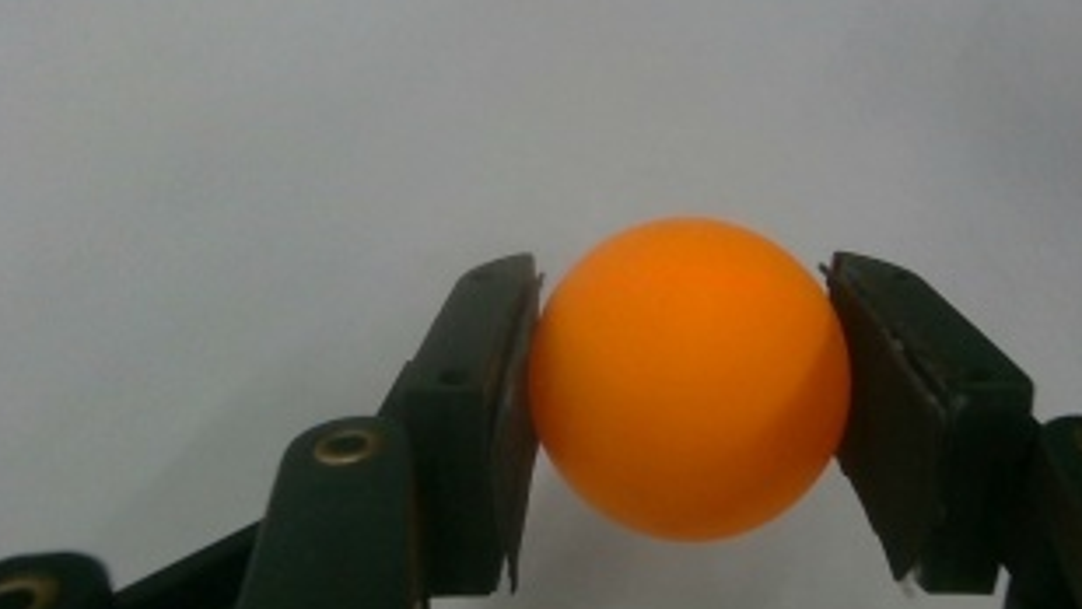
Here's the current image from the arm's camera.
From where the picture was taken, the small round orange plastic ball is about 68 millimetres away.
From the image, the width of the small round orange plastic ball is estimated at 32 millimetres.
